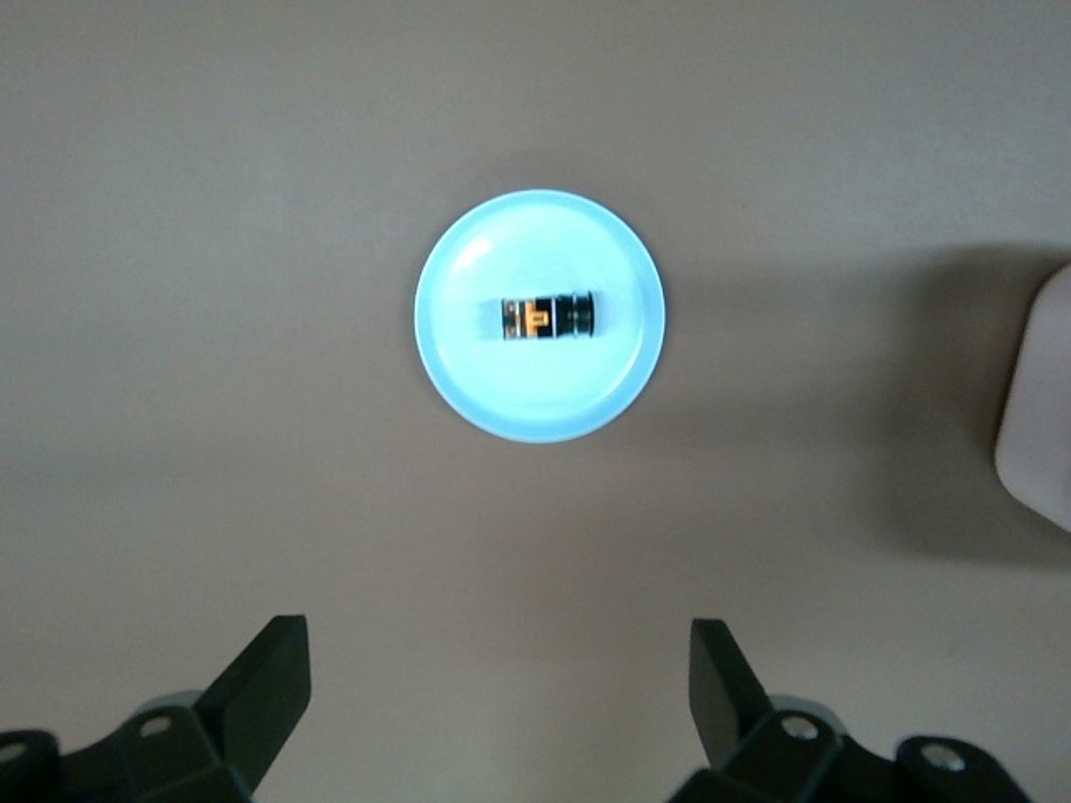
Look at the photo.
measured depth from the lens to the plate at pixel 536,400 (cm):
50.7
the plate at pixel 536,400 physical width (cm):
18.7
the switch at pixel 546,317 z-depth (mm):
460
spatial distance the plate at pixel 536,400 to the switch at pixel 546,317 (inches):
3.0
